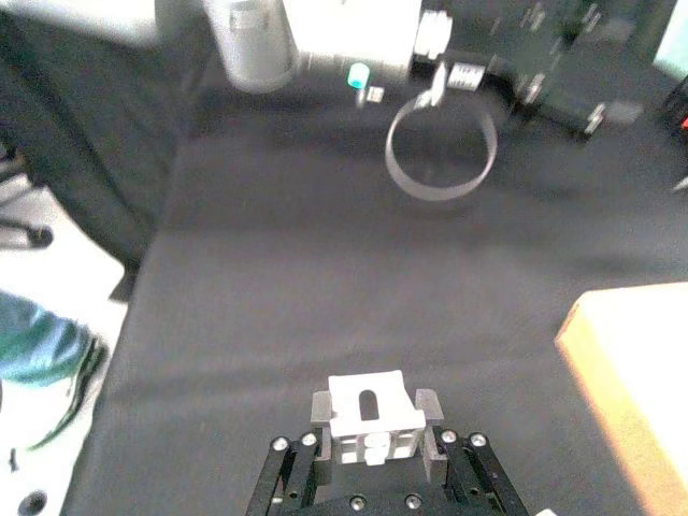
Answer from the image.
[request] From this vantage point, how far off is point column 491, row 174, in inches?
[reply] 14.9 in
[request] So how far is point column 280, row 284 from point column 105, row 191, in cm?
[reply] 92.4 cm
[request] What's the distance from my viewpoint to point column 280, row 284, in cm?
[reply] 29.1 cm
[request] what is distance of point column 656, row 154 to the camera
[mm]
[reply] 405 mm
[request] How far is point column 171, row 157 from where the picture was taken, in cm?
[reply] 96.2 cm
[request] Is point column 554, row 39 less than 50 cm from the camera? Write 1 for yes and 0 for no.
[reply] 1
